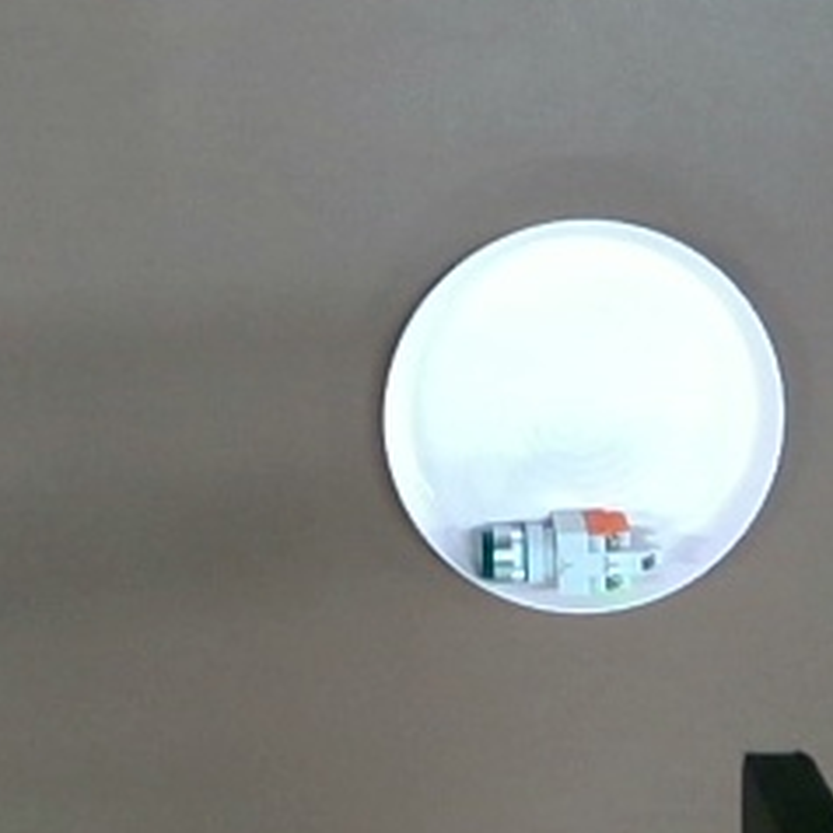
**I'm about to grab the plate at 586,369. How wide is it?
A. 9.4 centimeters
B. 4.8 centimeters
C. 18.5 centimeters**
C

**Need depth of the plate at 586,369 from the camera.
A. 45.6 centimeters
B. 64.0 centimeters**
B

